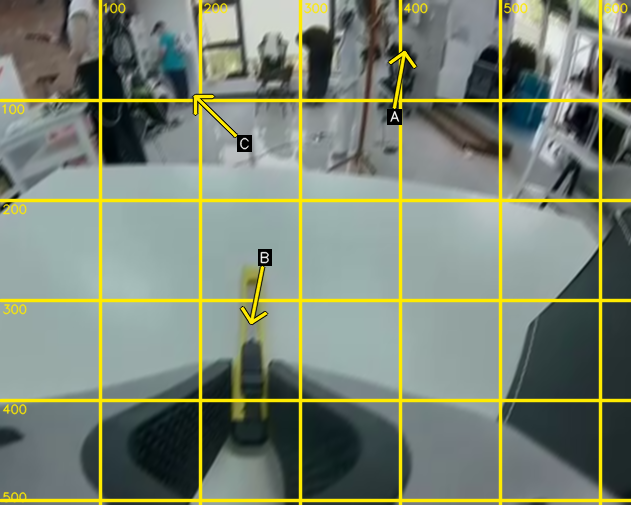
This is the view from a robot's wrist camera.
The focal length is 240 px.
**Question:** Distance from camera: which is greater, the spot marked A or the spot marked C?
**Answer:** Comparing how far the spot marked A and the spot marked C are from the camera, the farther is the spot marked C.

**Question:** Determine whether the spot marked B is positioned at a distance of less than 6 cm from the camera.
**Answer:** No.

